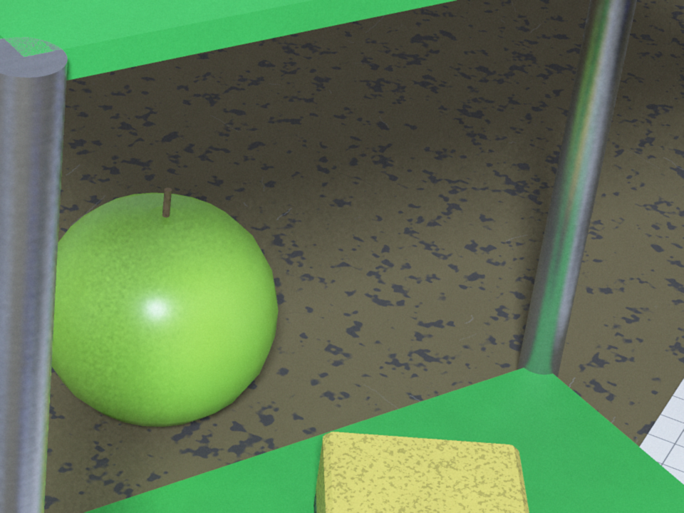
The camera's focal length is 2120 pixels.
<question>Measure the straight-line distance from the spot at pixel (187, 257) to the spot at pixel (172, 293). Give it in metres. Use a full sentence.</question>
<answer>Between the spot at pixel (187, 257) and the spot at pixel (172, 293), the distance is 0.014 m.</answer>
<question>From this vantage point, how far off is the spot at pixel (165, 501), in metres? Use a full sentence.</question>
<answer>In camera coordinates, the spot at pixel (165, 501) has a depth of 0.694 m.</answer>
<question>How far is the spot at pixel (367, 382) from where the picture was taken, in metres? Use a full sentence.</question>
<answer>The spot at pixel (367, 382) has a depth from the camera of 0.776 m.</answer>
